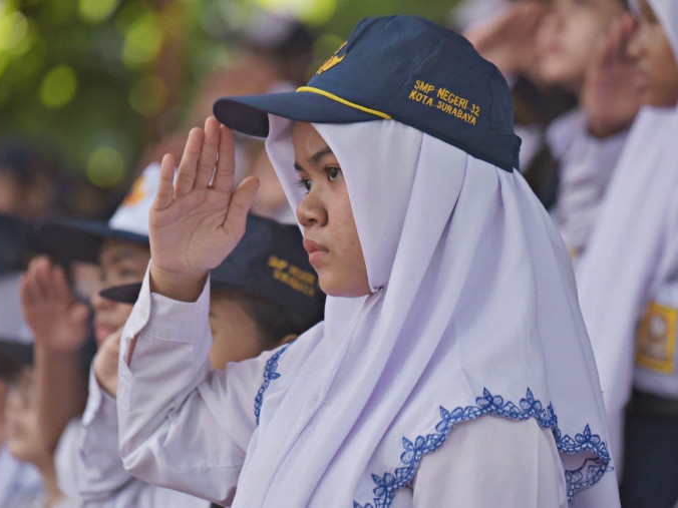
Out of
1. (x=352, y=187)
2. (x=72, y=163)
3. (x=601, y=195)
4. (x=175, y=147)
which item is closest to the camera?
(x=352, y=187)

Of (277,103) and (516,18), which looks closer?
(277,103)

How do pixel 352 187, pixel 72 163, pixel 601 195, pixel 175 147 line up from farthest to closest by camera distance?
1. pixel 72 163
2. pixel 175 147
3. pixel 601 195
4. pixel 352 187

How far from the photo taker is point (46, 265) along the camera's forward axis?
21.2 ft

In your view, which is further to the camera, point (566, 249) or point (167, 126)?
point (167, 126)

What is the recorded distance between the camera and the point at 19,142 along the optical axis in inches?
509

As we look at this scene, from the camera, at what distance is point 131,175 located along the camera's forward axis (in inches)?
575

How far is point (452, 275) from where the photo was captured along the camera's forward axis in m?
3.58

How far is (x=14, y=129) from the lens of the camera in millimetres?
15497

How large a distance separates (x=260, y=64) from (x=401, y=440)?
779 centimetres

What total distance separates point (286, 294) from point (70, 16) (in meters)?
10.4

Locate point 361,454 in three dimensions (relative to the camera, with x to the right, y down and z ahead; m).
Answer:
(0.04, 0.34, 3.47)

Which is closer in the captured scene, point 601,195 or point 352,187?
point 352,187

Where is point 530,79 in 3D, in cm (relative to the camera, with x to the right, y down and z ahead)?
(86, -78, 915)

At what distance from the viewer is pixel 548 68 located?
858 cm

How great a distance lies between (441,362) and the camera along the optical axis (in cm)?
356

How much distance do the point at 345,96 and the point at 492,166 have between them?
30 centimetres

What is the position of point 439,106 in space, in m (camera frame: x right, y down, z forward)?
(0.19, -0.27, 3.78)

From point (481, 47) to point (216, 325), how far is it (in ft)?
11.7

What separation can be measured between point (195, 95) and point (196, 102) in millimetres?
1354

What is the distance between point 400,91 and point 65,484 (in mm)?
2782

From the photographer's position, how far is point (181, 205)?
4197 millimetres

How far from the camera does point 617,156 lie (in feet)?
26.4
